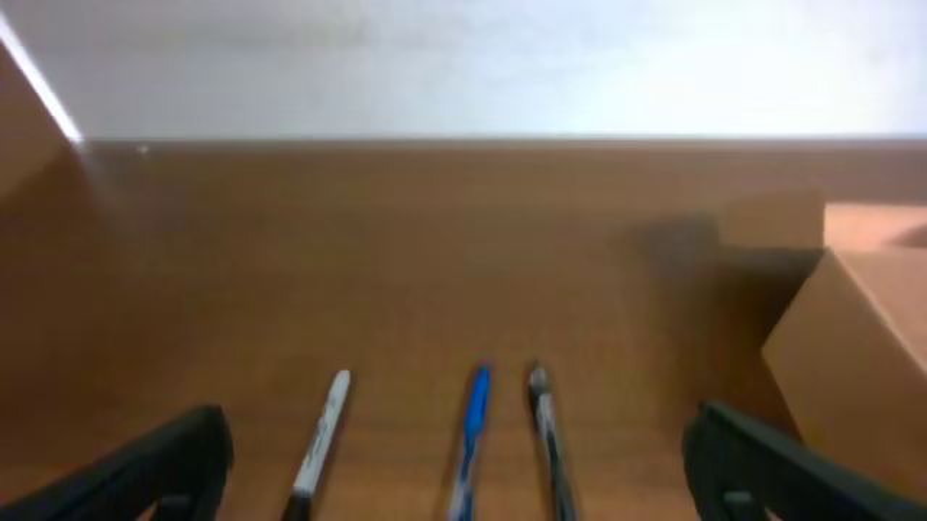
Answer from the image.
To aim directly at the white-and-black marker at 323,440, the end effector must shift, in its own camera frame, down.
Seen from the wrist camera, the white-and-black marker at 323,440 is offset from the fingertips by 90mm to the left.
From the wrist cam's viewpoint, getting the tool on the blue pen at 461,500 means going down.
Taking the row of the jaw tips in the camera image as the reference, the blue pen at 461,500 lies below it.
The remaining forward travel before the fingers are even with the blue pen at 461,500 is 113mm.
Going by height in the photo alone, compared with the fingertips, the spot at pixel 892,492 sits lower.
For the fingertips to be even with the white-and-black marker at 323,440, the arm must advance 146mm.
